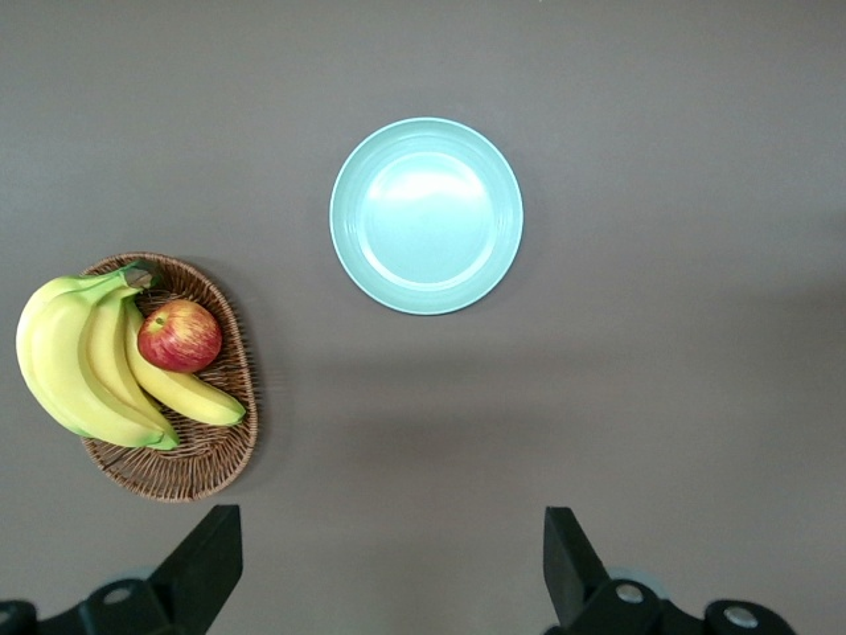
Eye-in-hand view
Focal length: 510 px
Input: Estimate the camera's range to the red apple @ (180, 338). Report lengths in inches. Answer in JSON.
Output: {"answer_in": 19.6}
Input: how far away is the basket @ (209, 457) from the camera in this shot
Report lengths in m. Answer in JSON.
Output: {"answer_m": 0.579}
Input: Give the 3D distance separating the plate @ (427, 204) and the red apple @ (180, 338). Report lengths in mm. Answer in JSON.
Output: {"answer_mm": 282}
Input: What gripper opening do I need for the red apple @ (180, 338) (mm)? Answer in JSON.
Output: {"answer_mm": 72}
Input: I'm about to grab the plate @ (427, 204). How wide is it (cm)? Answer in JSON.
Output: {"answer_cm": 19.8}
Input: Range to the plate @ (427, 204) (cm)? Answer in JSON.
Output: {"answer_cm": 53.8}
